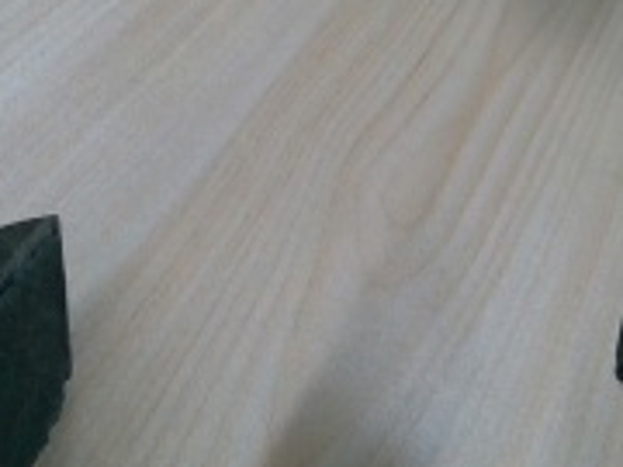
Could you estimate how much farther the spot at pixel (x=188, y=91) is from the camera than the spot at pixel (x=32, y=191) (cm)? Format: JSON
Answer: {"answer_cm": 2.1}
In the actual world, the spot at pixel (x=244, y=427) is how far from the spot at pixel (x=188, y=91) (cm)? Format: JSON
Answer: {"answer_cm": 6.3}
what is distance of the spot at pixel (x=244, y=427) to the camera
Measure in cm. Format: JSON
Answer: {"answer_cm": 11.5}
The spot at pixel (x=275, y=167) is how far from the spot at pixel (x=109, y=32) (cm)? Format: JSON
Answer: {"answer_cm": 4.1}
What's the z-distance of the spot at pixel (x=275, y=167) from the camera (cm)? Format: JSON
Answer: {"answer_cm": 14.0}
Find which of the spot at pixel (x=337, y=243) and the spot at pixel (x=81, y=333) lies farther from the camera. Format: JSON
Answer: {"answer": "spot at pixel (x=337, y=243)"}
